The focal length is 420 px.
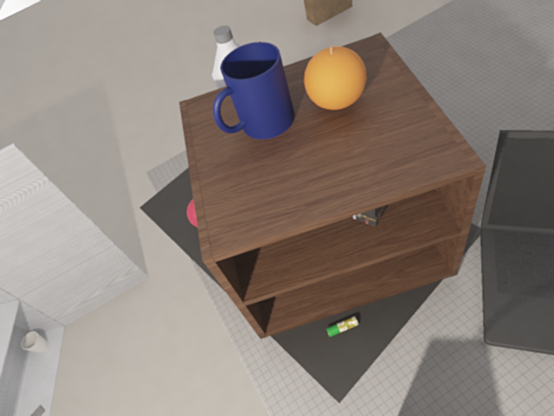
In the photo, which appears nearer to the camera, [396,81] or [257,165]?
[257,165]

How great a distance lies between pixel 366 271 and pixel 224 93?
38.8 cm

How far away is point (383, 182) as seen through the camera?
1.635ft

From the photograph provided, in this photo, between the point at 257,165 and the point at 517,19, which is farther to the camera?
the point at 517,19

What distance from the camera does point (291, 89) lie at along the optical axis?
25.15 inches

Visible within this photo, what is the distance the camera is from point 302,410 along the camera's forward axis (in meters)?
0.627

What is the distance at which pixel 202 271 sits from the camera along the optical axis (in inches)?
31.92

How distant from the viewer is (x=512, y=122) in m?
0.858

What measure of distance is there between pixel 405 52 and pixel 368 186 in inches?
27.95

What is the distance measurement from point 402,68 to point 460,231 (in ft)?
0.820

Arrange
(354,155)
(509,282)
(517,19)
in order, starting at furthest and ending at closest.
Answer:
(517,19), (509,282), (354,155)

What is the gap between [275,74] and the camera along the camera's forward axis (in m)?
0.520

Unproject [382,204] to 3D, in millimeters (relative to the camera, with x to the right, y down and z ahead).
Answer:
(123, -5, 489)

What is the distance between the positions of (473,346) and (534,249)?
0.193 m

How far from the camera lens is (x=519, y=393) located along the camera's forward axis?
57.9cm

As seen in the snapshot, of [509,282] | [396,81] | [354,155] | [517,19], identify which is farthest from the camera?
[517,19]

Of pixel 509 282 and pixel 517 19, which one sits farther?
pixel 517 19

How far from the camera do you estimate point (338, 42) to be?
2.642 meters

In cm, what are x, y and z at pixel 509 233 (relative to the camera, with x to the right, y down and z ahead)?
(39.0, 4.3, 70.3)

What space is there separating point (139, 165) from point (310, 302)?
6.250 feet

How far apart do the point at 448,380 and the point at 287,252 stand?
297mm

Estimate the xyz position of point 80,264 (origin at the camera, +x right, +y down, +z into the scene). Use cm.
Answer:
(-77.5, 22.4, 165.5)

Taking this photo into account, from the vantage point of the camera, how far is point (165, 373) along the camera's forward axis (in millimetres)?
1621
